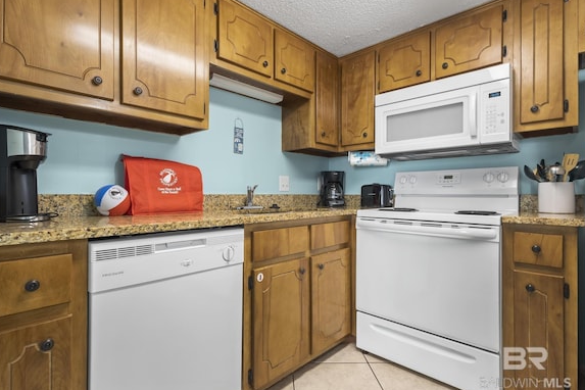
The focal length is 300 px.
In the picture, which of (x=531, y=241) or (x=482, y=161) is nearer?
(x=531, y=241)

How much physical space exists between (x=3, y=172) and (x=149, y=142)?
71 centimetres

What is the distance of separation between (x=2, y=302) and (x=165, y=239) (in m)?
0.47

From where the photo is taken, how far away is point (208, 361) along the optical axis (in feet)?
4.17

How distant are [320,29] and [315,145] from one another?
798mm

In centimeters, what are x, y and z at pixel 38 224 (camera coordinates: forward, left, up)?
(104, 90, -10)

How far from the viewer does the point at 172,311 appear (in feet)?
3.74

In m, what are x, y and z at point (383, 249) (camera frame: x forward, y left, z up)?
(1.94, -0.57, -0.34)

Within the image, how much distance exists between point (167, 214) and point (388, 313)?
1446 mm

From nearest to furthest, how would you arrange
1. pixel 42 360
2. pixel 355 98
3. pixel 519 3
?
pixel 42 360 < pixel 519 3 < pixel 355 98

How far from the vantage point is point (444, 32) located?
6.66ft

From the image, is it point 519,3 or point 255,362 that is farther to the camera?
point 519,3

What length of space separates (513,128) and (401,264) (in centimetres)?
100

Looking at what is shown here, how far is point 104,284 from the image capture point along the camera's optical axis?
0.96m

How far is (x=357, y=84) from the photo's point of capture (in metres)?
2.46

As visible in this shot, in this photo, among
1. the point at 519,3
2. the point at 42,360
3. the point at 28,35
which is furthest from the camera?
the point at 519,3

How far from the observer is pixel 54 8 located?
1.13m

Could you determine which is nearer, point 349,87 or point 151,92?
point 151,92

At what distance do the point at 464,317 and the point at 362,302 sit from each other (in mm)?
598

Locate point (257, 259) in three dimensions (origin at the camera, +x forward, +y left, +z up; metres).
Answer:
(1.49, 0.17, -0.32)

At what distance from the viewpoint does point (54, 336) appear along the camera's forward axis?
34.9 inches

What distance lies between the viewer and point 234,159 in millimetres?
2119

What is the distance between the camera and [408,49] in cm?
218
